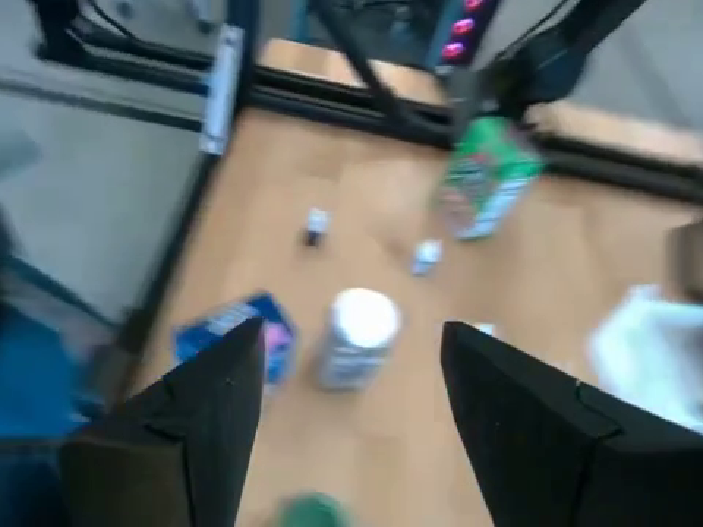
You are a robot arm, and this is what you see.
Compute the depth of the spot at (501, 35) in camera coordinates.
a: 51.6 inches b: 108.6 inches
b
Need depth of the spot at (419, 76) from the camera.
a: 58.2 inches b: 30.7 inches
b
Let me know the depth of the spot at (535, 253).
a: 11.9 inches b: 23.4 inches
b
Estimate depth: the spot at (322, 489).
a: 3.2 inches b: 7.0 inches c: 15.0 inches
c
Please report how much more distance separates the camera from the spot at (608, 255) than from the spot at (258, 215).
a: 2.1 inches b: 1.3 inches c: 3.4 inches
c
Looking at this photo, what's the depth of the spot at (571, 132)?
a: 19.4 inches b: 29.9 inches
b
